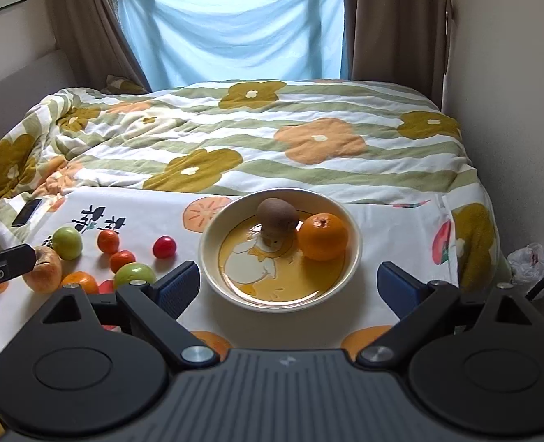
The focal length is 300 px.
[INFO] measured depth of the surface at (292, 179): 809 mm
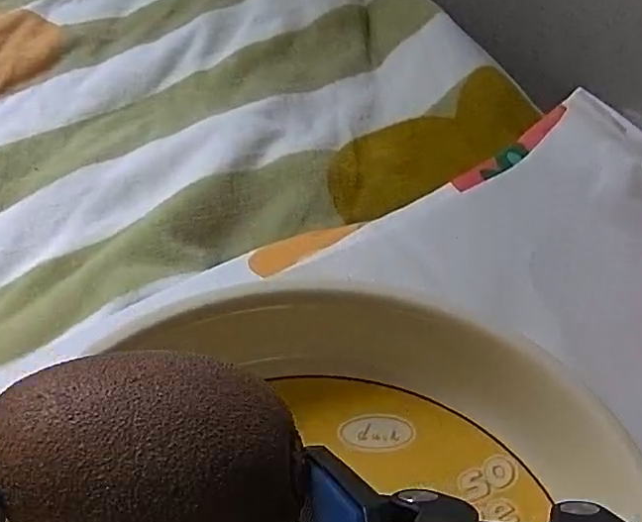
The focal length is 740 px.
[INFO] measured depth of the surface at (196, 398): 128 mm
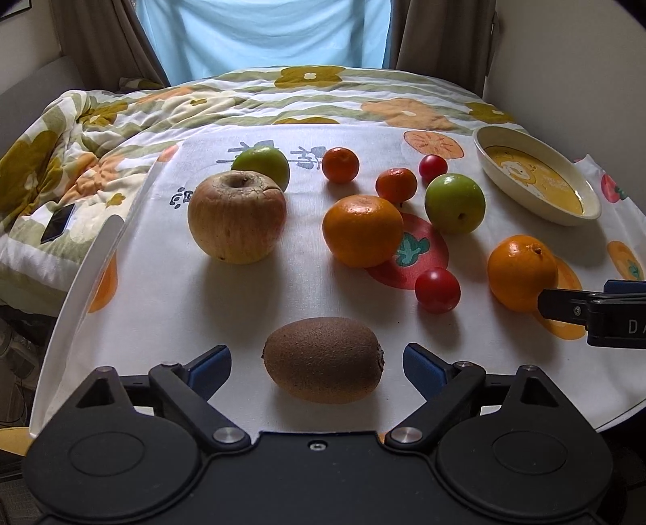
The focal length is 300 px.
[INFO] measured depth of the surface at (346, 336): 152 mm
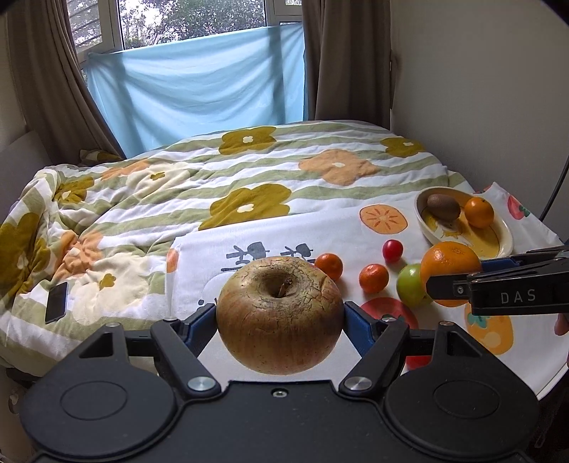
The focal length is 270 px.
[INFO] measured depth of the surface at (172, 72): 1183 mm
